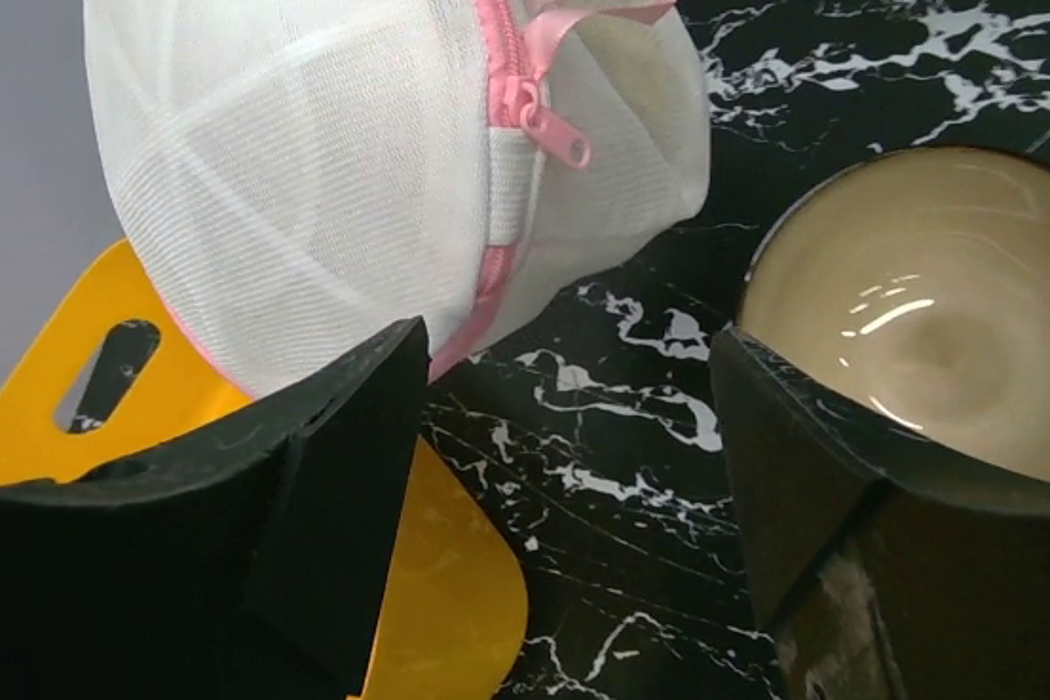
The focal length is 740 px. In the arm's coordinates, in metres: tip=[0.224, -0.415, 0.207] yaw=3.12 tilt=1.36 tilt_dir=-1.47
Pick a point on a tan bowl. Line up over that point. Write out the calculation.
Tan bowl: pixel (956, 287)
Spot straight below the gripper: (799, 484)
Offset right in the image ≈ 0.073 m
Offset up in the image ≈ 0.061 m
Image right, in the arm's axes = (cos(yaw), sin(yaw)) = (cos(3.12), sin(3.12)) = (-1.000, 0.022)
Image up, in the arm's axes = (-sin(yaw), cos(yaw)) = (-0.022, -1.000)
Move = offset right × image right + offset up × image up = 0.073 × (-1.000, 0.022) + 0.061 × (-0.022, -1.000) = (-0.074, -0.059) m
Goal = tip + move = (0.224, -0.415) + (-0.074, -0.059) = (0.150, -0.474) m
Length of the move = √((-0.074)² + (-0.059)²) = 0.095 m
Already lined up (within 0.02 m)? 0.095 ≥ 0.02, so no
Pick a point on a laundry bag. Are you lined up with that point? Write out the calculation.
Laundry bag: pixel (397, 84)
Spot straight below the gripper: (799, 484)
Offset right in the image ≈ -0.023 m
Offset up in the image ≈ 0.052 m
Image right, in the arm's axes = (cos(yaw), sin(yaw)) = (cos(3.12), sin(3.12)) = (-1.000, 0.022)
Image up, in the arm's axes = (-sin(yaw), cos(yaw)) = (-0.022, -1.000)
Move = offset right × image right + offset up × image up = -0.023 × (-1.000, 0.022) + 0.052 × (-0.022, -1.000) = (0.022, -0.053) m
Goal = tip + move = (0.224, -0.415) + (0.022, -0.053) = (0.246, -0.468) m
Length of the move = √(0.022² + (-0.053)²) = 0.057 m
Lined up (within 0.02 m)? 0.057 ≥ 0.02, so no
